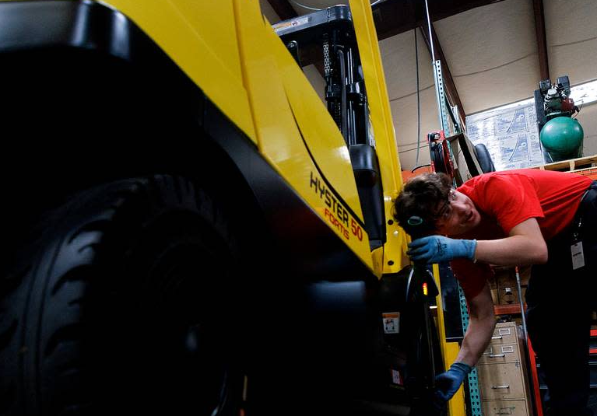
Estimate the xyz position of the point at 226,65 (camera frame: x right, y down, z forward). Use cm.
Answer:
(-13, -26, 101)

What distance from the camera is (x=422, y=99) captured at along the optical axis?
9009mm

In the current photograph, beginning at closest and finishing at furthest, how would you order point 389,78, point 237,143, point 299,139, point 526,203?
point 237,143, point 299,139, point 526,203, point 389,78

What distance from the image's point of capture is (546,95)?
5.44 m

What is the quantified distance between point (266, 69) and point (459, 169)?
3.11 m

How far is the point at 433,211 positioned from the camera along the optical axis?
2069 millimetres

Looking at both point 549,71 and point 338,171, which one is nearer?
point 338,171

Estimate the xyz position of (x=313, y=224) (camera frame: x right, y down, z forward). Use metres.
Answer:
(0.04, 0.04, 1.31)

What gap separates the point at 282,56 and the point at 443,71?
731 centimetres

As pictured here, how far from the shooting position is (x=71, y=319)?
66 centimetres

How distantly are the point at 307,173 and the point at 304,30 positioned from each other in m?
1.34

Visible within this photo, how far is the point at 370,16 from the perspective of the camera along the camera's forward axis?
2.55m

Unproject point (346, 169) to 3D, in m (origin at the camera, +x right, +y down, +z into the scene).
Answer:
(0.16, -0.13, 1.77)

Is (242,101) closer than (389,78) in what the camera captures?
Yes

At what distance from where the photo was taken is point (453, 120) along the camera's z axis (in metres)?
4.26

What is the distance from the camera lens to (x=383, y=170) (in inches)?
92.4

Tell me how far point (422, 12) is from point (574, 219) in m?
5.01

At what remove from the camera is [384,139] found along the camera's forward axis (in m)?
2.45

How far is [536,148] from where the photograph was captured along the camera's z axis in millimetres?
6014

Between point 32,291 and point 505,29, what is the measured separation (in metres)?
7.92

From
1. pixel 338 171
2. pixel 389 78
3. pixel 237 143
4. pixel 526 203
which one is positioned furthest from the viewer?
pixel 389 78

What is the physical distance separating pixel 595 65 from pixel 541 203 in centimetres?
758

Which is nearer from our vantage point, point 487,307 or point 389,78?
point 487,307
